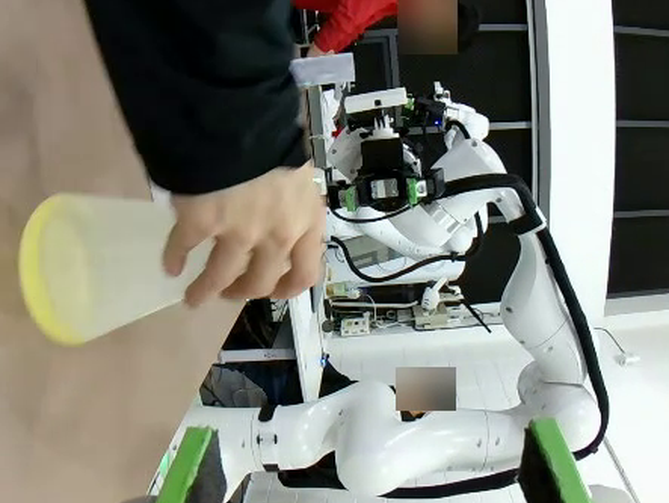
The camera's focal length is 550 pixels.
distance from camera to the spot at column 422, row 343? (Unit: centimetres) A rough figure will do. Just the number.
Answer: 477
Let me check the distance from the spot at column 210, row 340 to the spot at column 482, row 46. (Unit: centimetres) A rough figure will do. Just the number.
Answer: 408
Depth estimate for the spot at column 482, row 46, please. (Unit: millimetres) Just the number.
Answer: 4157
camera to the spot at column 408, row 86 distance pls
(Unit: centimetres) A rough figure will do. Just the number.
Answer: 436
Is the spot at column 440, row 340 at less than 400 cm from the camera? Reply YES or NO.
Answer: NO
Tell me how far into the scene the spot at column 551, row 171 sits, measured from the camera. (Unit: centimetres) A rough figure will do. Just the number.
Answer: 429
